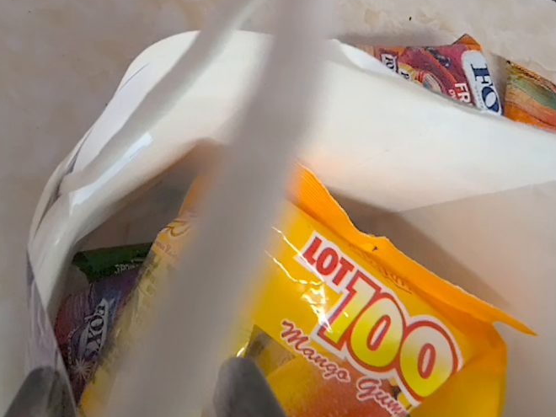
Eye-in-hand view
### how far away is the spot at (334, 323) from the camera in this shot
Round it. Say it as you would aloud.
Nine inches

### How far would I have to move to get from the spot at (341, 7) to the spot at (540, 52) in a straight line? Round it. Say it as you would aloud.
Nine inches

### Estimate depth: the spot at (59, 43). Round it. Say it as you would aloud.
Fourteen inches

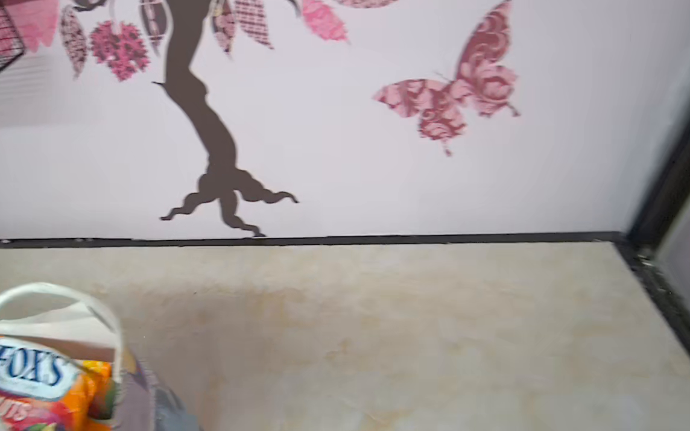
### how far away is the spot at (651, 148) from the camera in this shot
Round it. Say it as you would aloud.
Twenty-five inches

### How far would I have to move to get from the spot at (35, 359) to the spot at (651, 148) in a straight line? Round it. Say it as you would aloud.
Twenty-nine inches

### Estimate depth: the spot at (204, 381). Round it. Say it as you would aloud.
Nineteen inches

